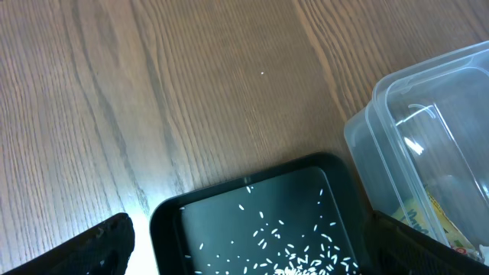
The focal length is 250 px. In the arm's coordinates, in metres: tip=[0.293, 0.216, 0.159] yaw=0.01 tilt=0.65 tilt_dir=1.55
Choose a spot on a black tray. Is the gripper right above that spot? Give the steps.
Black tray: pixel (228, 202)
Going straight down, the gripper lands at: (241, 202)
Error right in the image: about -0.013 m
Error up in the image: about 0.000 m
Image right, in the arm's axes = (cos(yaw), sin(yaw)) = (cos(0.01), sin(0.01)) = (1.000, 0.010)
Image up, in the arm's axes = (-sin(yaw), cos(yaw)) = (-0.010, 1.000)
Move = error right * image right + error up * image up = -0.013 * (1.000, 0.010) + 0.000 * (-0.010, 1.000) = (-0.013, 0.000) m
Goal = tip + move = (0.293, 0.216) + (-0.013, 0.000) = (0.280, 0.216) m
Distance to move = sqrt((-0.013)^2 + 0.000^2) = 0.013 m
Lined up (within 0.02 m)? 0.013 < 0.02, so yes
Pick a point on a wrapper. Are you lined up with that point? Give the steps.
Wrapper: pixel (428, 218)
Going straight down, the gripper lands at: (241, 202)
Error right in the image: about 0.125 m
Error up in the image: about -0.004 m
Image right, in the arm's axes = (cos(yaw), sin(yaw)) = (cos(0.01), sin(0.01)) = (1.000, 0.010)
Image up, in the arm's axes = (-sin(yaw), cos(yaw)) = (-0.010, 1.000)
Move = error right * image right + error up * image up = 0.125 * (1.000, 0.010) + (-0.004) * (-0.010, 1.000) = (0.125, -0.003) m
Goal = tip + move = (0.293, 0.216) + (0.125, -0.003) = (0.418, 0.213) m
Distance to move = sqrt(0.125^2 + (-0.003)^2) = 0.125 m
Lined up (within 0.02 m)? 0.125 >= 0.02, so no
